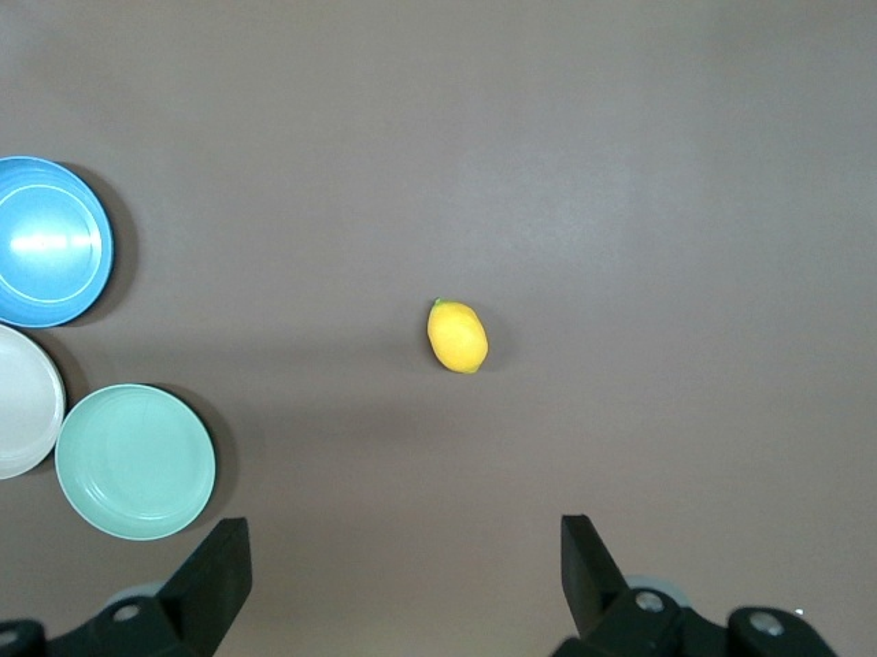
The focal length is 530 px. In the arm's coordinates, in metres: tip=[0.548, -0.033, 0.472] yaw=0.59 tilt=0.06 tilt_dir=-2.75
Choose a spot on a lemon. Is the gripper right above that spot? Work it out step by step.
Lemon: at (458, 338)
Where the gripper would land: (449, 345)
Gap right in the image ≈ 0.010 m
Gap up in the image ≈ 0.008 m
Image right, in the arm's axes = (cos(yaw), sin(yaw)) = (cos(0.59), sin(0.59)) = (0.831, 0.556)
Image up, in the arm's axes = (-sin(yaw), cos(yaw)) = (-0.556, 0.831)
Move = gap right × image right + gap up × image up = 0.010 × (0.831, 0.556) + 0.008 × (-0.556, 0.831) = (0.004, 0.012) m
Goal = tip + move = (0.548, -0.033) + (0.004, 0.012) = (0.552, -0.021) m
Length of the move = √(0.004² + 0.012²) = 0.013 m
Lined up (within 0.02 m)? 0.013 < 0.02, so yes
